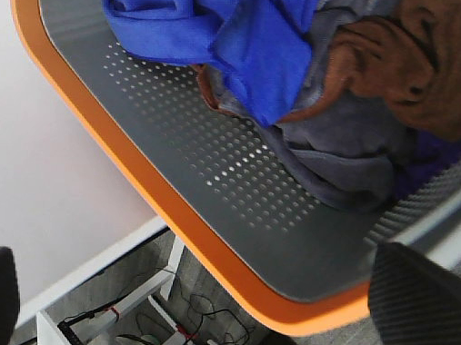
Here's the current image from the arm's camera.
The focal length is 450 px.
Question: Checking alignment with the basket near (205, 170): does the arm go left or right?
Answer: right

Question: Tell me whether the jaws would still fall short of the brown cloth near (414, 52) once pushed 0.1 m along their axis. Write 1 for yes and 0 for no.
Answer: 1

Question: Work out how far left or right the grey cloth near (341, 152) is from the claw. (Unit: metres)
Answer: right by 0.13

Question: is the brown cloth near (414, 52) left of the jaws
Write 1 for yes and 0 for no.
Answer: 0

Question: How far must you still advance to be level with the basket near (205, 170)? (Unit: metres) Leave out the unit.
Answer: 0.28

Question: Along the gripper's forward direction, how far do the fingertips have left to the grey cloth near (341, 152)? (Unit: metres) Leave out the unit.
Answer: 0.25

